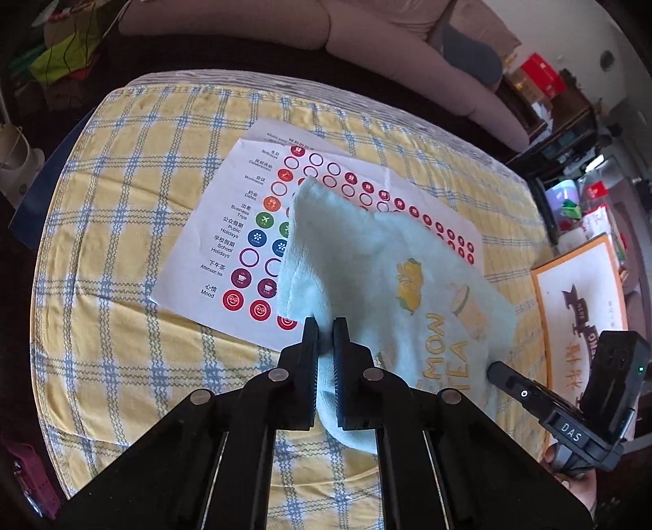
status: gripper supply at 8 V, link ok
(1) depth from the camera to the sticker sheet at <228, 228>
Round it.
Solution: 5 inches
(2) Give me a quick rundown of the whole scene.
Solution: A black two-finger gripper is reaching over a round table with a yellow checked tablecloth, touching a light blue cloth that lies on a sheet of colored round stickers. A hand on the right holds a black device near an orange-bordered card. A sofa and household clutter are in the background.
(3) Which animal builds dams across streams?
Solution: Beavers build dams across streams.
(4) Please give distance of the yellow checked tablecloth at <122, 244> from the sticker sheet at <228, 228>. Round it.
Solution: 3 inches
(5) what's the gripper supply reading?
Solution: 8 V
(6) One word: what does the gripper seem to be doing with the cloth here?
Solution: Folding
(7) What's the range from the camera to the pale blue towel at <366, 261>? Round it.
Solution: 6 inches
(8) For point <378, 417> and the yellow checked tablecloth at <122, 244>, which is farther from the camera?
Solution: the yellow checked tablecloth at <122, 244>
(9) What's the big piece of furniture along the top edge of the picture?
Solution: It's a sofa with pinkish-brown cushions.
